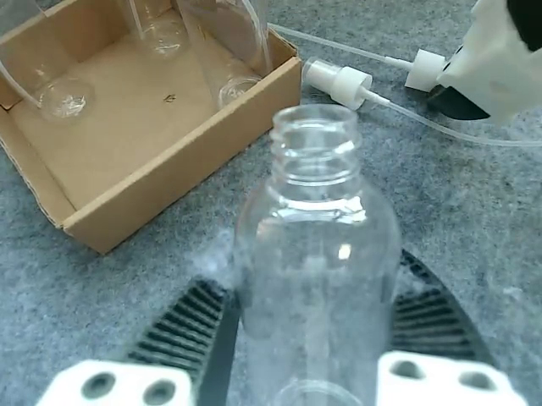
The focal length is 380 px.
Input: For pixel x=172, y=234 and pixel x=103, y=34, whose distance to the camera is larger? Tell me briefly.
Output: Pixel x=103, y=34, by depth.
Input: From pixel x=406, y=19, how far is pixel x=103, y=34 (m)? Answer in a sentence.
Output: It's about 0.219 m.
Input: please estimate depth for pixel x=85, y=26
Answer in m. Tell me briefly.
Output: Around 0.267 m.
